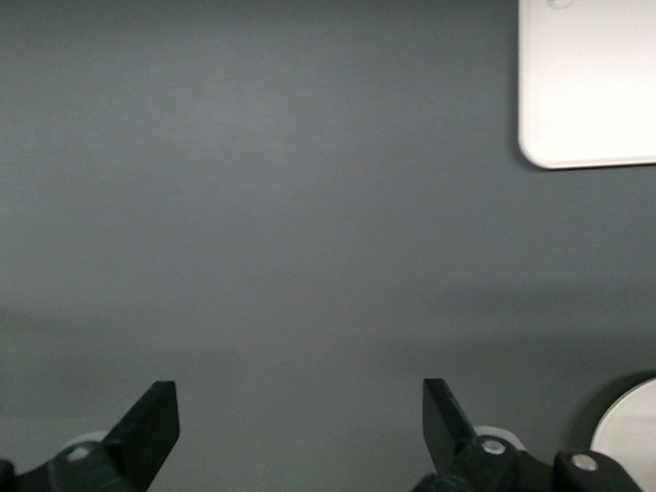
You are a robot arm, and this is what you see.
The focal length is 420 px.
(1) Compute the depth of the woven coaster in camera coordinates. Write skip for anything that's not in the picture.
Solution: skip
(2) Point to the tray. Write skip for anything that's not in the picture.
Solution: (596, 80)
